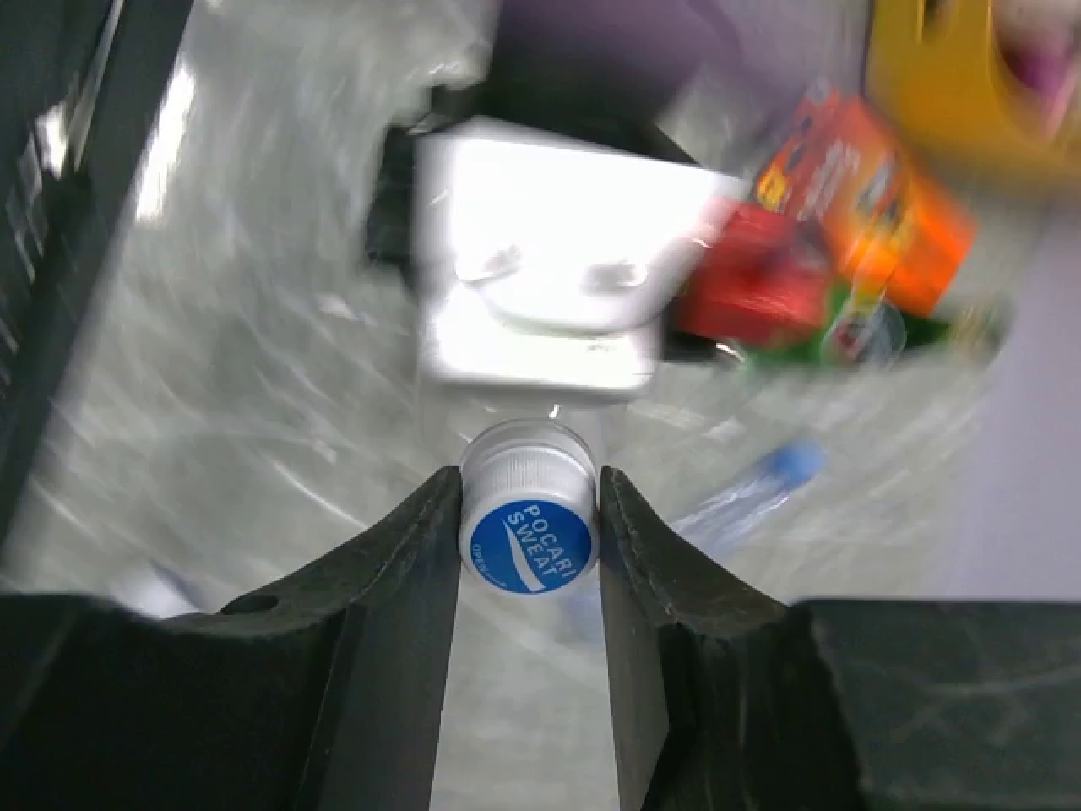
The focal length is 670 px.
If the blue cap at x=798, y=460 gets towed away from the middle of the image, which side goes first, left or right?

Right.

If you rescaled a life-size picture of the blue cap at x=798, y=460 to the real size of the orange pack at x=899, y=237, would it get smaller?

No.

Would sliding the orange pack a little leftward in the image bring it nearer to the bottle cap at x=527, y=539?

Yes.

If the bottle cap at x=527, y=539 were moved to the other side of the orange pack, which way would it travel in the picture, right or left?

Right.

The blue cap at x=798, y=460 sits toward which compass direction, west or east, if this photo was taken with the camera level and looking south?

West.

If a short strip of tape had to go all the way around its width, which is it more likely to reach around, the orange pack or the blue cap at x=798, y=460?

The blue cap.

